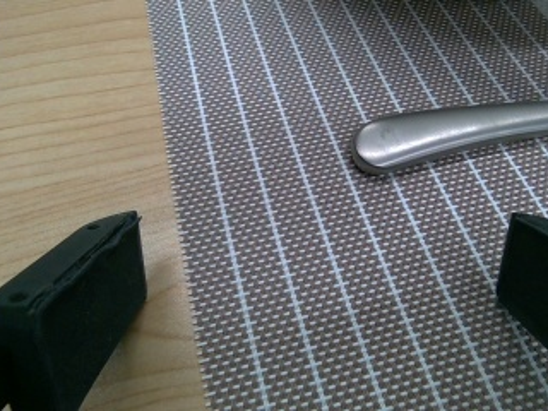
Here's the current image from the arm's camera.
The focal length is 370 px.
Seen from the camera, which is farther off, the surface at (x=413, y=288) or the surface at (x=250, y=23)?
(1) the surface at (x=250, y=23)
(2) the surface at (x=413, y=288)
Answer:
(1)
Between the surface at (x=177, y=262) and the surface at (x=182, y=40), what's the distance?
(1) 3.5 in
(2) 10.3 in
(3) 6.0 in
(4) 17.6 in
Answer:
(1)
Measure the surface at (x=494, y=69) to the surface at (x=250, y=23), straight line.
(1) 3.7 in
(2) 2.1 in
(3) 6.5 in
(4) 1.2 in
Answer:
(1)
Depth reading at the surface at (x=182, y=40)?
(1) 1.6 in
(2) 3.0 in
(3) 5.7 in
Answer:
(3)
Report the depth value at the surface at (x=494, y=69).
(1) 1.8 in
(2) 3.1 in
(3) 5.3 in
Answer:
(3)
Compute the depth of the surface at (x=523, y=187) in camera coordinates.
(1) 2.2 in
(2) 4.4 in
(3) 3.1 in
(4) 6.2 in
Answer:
(2)
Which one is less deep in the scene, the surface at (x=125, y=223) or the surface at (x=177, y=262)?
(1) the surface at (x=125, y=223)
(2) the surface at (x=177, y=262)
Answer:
(1)
